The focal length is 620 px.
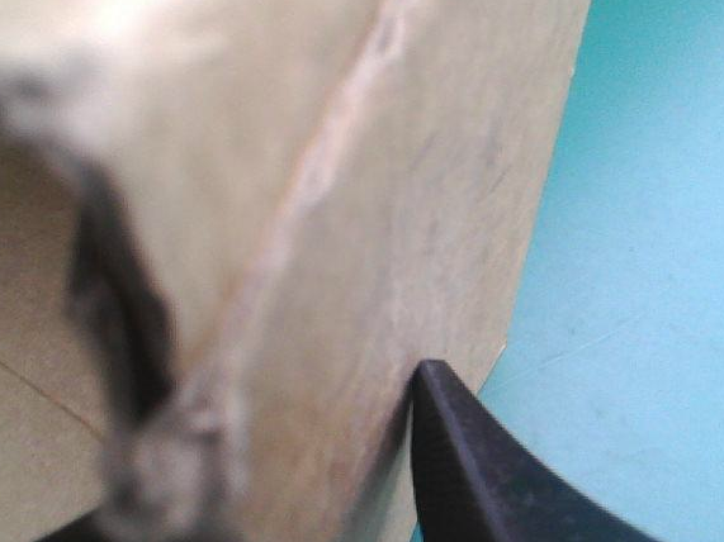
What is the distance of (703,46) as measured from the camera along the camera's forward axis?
27.3cm

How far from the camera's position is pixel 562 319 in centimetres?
22.8

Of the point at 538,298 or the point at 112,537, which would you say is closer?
the point at 112,537

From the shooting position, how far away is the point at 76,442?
226 millimetres

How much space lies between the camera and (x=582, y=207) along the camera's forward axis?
247 millimetres

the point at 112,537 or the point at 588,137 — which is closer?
the point at 112,537

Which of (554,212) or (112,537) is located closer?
(112,537)

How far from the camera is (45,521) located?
0.711 feet

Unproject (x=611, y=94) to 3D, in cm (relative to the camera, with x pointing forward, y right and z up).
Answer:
(26.8, 10.6, 7.5)

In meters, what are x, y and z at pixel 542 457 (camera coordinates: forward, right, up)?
(0.210, 0.058, -0.060)

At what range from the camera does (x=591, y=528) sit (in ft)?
0.230

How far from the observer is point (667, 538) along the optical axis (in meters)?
0.196

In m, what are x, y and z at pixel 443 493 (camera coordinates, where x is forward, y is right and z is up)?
(0.095, 0.012, -0.033)

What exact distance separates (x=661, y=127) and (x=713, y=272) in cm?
6.6

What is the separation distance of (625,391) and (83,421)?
0.624ft

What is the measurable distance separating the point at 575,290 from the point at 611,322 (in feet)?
0.053

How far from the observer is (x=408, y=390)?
0.116 m

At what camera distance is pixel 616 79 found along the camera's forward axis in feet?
0.890

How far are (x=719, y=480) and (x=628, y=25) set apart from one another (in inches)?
7.63

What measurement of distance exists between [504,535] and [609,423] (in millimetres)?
160

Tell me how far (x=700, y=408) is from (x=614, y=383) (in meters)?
0.027
